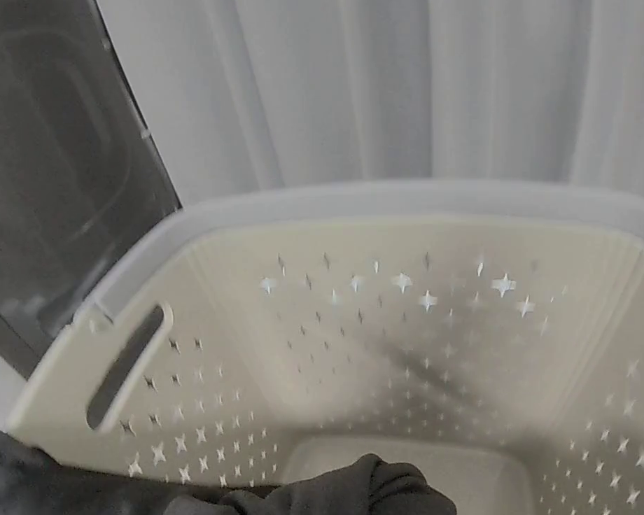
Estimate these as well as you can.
distance between the point at column 204, row 225 and the point at column 355, row 27 (m): 0.384
distance between the point at column 71, row 177 and the point at column 204, row 372 (m): 0.331
distance between the point at column 54, row 380 and the point at column 78, row 67 (m): 0.463
